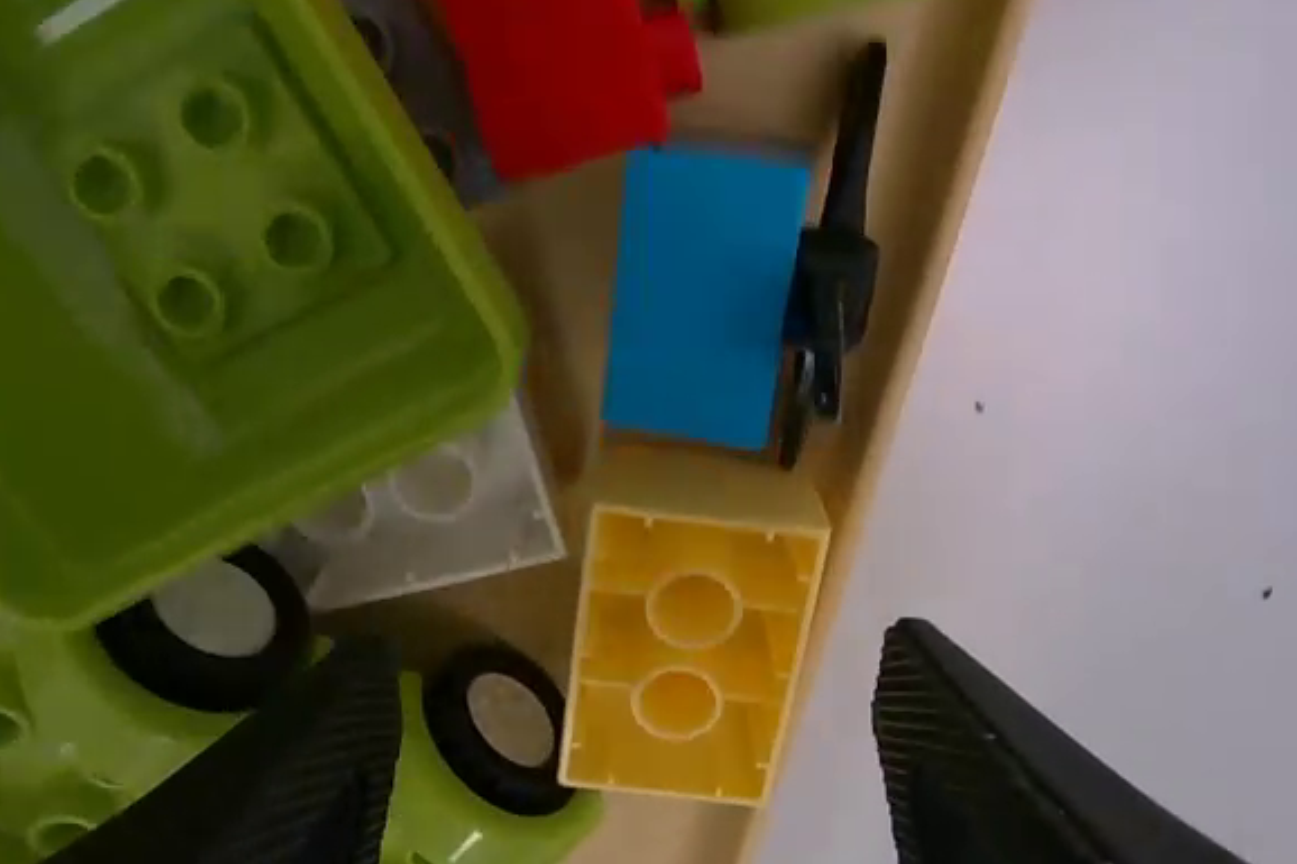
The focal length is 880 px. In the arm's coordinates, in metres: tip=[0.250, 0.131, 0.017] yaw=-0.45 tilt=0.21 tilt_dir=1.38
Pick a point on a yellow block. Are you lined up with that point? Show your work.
Yellow block: pixel (696, 660)
Spot straight below the gripper: (650, 562)
Offset right in the picture ≈ 0.006 m
Offset up in the picture ≈ -0.016 m
Picture right, in the arm's axes = (cos(yaw), sin(yaw)) = (cos(-0.45), sin(-0.45)) = (0.900, -0.435)
Picture up, in the arm's axes = (-sin(yaw), cos(yaw)) = (0.435, 0.900)
Move = offset right * picture right + offset up * picture up = 0.006 * (0.900, -0.435) + (-0.016) * (0.435, 0.900) = (-0.002, -0.017) m
Target = tip + move = (0.250, 0.131) + (-0.002, -0.017) = (0.248, 0.114) m
Length of the move = sqrt((-0.002)^2 + (-0.017)^2) = 0.017 m
Lined up (within 0.02 m)? 0.017 < 0.02, so yes
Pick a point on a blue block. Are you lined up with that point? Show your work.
Blue block: pixel (710, 292)
Spot straight below the gripper: (650, 562)
Offset right in the picture ≈ 0.008 m
Offset up in the picture ≈ 0.039 m
Picture right, in the arm's axes = (cos(yaw), sin(yaw)) = (cos(-0.45), sin(-0.45)) = (0.900, -0.435)
Picture up, in the arm's axes = (-sin(yaw), cos(yaw)) = (0.435, 0.900)
Move = offset right * picture right + offset up * picture up = 0.008 * (0.900, -0.435) + 0.039 * (0.435, 0.900) = (0.024, 0.032) m
Target = tip + move = (0.250, 0.131) + (0.024, 0.032) = (0.274, 0.163) m
Length of the move = sqrt(0.024^2 + 0.032^2) = 0.040 m
Lined up (within 0.02 m)? 0.040 >= 0.02, so no
